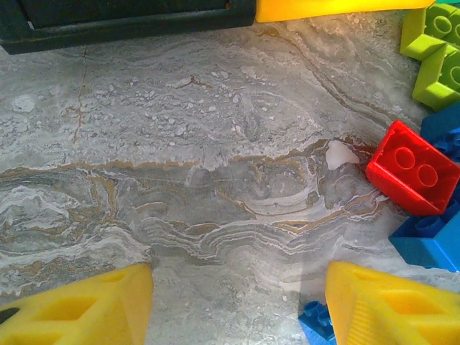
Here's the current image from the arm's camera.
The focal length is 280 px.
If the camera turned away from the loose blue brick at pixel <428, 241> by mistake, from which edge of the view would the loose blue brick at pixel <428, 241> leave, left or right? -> Right
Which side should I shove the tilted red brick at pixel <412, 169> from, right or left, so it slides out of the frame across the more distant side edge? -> Right
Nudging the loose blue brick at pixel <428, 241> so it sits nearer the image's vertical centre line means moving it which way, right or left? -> Left
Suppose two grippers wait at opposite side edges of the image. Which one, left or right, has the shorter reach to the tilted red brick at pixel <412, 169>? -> Right
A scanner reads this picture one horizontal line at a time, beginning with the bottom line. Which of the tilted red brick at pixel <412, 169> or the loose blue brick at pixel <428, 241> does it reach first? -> The loose blue brick
